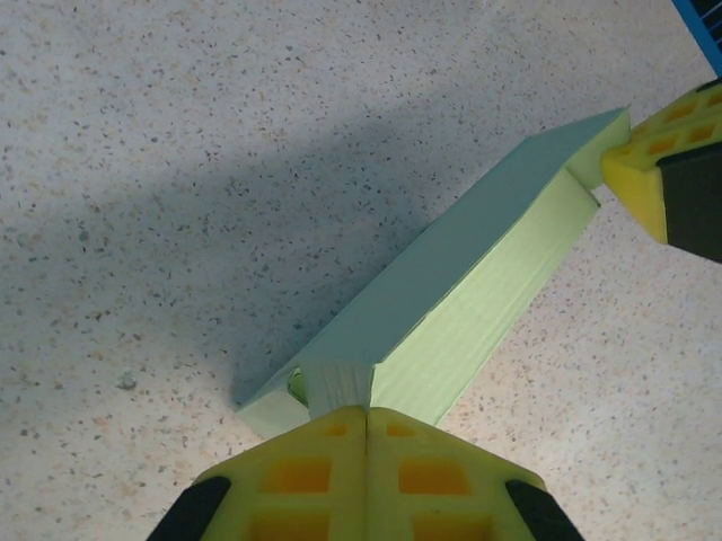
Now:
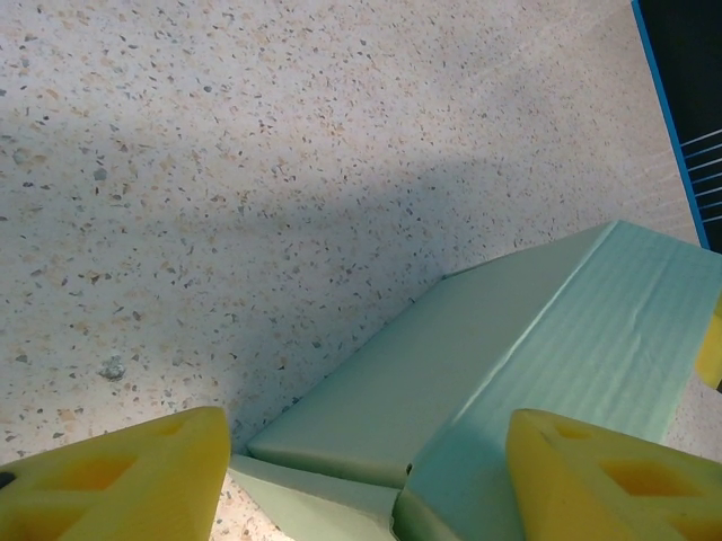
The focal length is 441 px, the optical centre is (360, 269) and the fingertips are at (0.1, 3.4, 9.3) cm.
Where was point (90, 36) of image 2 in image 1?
[51, 131]
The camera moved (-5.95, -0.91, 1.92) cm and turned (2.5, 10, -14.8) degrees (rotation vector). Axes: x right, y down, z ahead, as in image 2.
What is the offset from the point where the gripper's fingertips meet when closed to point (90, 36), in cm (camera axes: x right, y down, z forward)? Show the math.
In image 1: (51, 131)
Lens distortion: small
Corrected for the turn = (51, 131) rotated by (-2.5, -10, 14.8) degrees = (-20, 39)
Parallax in x = -20 - 90 = -110 px
Pixels from centre = -20 - 360 = -380 px
Depth = (focal length · move right - pixels from centre · move ahead) / parallax = (441 · (-5.95) - (-380) · 1.92) / (-110) = (-2623.95 - (-729.6)) / (-110) = -1894.35 / (-110) = 17.2 cm
Right of the camera ≈ -10.7 cm
Down from the camera ≈ -9.2 cm
Offset = (right, down, depth) - fingertips = (-10.7, -9.2, 17.2) - (0.1, 3.4, 9.3) = (-10.8, -12.6, 7.9) cm
Between the fingers? no
